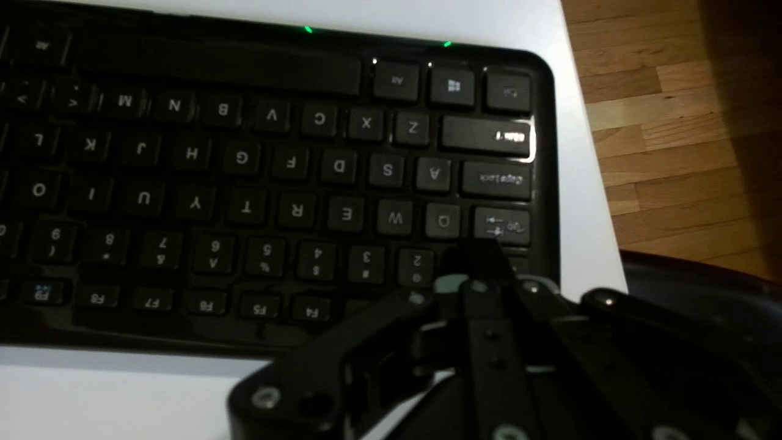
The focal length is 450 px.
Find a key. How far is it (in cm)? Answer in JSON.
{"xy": [161, 243], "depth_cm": 16.6}
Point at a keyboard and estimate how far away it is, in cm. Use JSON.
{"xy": [253, 165], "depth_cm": 17.4}
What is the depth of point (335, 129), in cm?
17.9
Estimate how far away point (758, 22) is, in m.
1.030
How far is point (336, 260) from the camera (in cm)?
17.0
